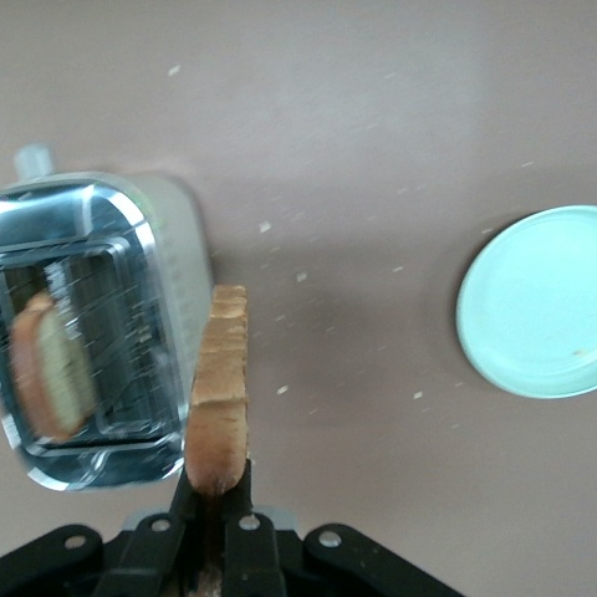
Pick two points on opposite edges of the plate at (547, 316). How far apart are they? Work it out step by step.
Real span ~ 19.6 cm
Edge pixels: (548, 210), (548, 397)
Apparent span = 397 - 210 = 187 px
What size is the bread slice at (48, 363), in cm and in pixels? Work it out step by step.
Real span ~ 10.7 cm
Edge pixels: (34, 295), (65, 439)
Apparent span = sqrt((65 - 34)**2 + (439 - 295)**2) = 147 px
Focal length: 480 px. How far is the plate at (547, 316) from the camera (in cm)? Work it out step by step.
Depth = focal length * real span / apparent span = 480 * 19.6 / 187 = 50.3 cm
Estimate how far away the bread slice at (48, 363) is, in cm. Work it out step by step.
Depth = focal length * real span / apparent span = 480 * 10.7 / 147 = 34.9 cm
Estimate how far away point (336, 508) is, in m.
0.587
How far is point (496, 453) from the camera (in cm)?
54.9
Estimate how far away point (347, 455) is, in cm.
56.6
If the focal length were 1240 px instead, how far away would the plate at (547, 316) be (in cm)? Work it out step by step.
Depth = focal length * real span / apparent span = 1240 * 19.6 / 187 = 130.0 cm
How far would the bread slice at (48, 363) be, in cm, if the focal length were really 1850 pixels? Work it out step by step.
Depth = focal length * real span / apparent span = 1850 * 10.7 / 147 = 134.7 cm
